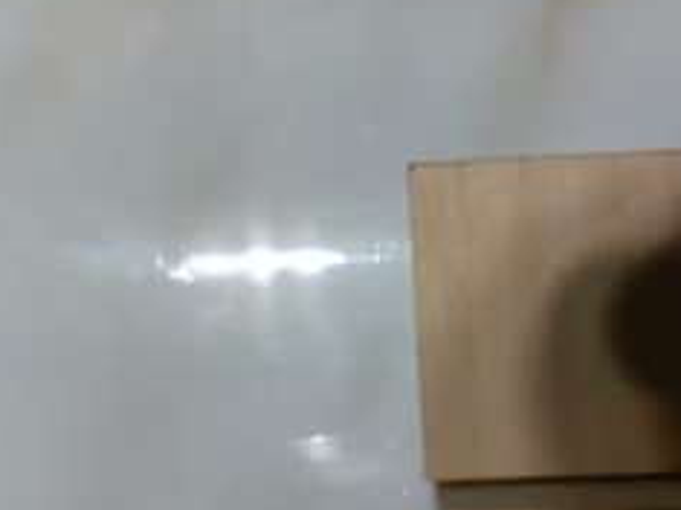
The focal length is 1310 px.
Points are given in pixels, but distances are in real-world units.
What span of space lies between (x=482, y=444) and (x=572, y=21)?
9.2 cm

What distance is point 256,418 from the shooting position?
252 mm

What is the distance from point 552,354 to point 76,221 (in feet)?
0.335

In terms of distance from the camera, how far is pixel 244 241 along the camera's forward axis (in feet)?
0.832

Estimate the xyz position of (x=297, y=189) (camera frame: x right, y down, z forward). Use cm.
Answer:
(-0.8, -1.3, 25.3)

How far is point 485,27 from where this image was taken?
252 mm

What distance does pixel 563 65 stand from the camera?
0.251 m

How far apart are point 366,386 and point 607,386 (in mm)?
63

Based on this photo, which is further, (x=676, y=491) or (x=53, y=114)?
(x=53, y=114)

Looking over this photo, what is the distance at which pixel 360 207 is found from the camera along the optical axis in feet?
0.829

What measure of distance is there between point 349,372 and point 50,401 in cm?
5.8

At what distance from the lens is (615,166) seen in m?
0.202

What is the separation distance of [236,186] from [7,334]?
0.053 metres

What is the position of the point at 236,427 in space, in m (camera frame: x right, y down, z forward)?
(-0.020, 0.033, 0.253)

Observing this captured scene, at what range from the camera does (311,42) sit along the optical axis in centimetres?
25.4

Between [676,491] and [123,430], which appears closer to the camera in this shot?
[676,491]

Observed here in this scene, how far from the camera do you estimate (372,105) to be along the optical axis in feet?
0.830

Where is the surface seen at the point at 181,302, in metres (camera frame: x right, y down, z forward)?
(-0.031, 0.009, 0.254)

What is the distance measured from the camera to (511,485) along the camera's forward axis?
0.668ft

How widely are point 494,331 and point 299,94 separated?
74 mm
